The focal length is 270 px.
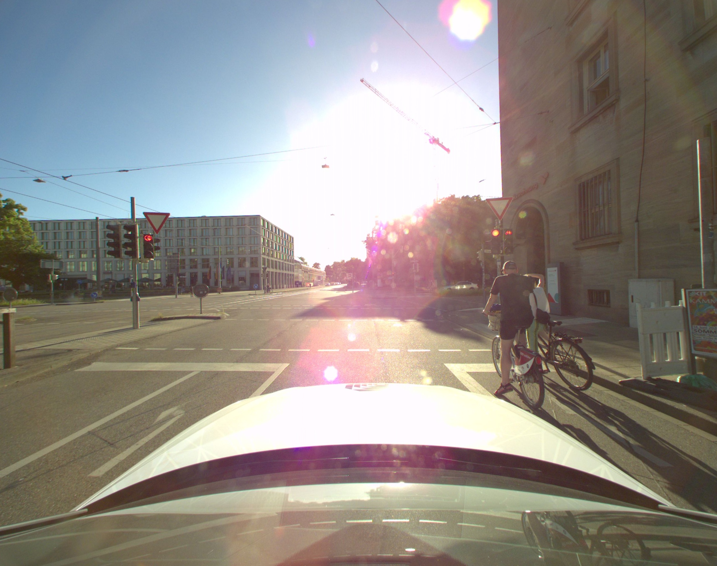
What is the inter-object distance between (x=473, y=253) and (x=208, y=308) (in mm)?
38298

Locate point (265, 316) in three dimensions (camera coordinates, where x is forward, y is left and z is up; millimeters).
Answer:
(12377, 4532, -1620)

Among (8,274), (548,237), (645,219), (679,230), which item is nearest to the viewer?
(679,230)

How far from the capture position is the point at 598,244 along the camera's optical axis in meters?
8.49

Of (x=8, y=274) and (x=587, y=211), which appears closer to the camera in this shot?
(x=587, y=211)

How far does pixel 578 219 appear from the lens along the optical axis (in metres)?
9.27

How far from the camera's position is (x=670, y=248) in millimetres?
6569

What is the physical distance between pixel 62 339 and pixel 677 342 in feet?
44.0

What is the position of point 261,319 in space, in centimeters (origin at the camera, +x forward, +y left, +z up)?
(1165, 444, -161)

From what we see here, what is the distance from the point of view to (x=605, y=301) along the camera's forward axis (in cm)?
865

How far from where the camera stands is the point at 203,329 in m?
9.10

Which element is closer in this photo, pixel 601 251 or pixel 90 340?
pixel 90 340

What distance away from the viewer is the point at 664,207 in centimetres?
665

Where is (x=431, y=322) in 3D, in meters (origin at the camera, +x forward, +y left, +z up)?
(10.40, -2.62, -1.59)

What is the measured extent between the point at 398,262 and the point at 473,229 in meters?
13.1

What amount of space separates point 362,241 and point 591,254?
44.8 meters

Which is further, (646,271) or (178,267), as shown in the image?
(178,267)

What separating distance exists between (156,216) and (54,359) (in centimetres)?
546

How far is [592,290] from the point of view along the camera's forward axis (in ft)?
29.5

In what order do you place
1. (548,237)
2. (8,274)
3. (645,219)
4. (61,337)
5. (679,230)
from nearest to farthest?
1. (679,230)
2. (645,219)
3. (61,337)
4. (548,237)
5. (8,274)

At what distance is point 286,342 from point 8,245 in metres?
54.5

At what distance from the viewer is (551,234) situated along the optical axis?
1073 cm

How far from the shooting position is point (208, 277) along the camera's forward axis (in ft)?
250
